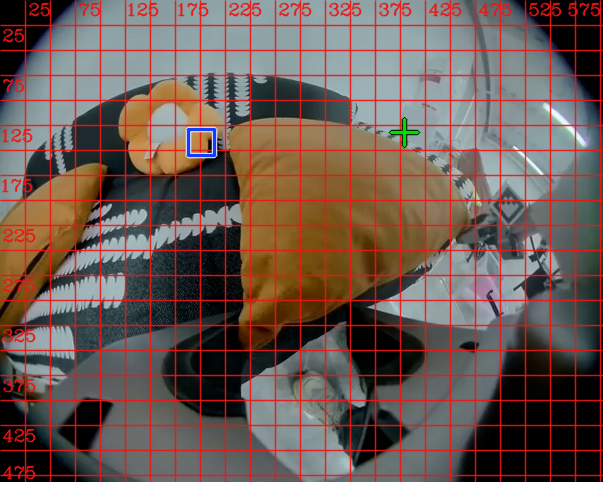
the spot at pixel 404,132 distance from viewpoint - 727 mm.
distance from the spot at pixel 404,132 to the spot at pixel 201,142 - 1234 mm.
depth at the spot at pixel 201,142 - 282 mm.
